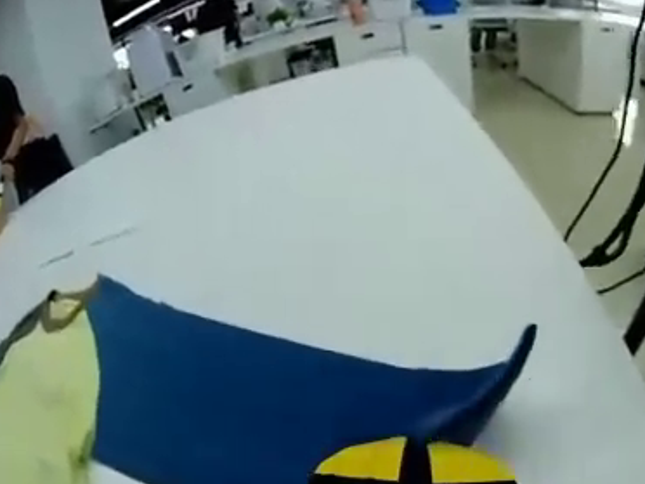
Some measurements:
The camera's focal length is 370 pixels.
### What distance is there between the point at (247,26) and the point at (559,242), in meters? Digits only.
5.493

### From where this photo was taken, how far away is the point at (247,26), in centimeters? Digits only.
457.7

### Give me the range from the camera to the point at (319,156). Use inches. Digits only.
17.8

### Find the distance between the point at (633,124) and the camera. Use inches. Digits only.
71.1

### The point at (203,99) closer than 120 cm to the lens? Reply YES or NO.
NO

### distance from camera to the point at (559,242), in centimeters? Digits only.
23.6

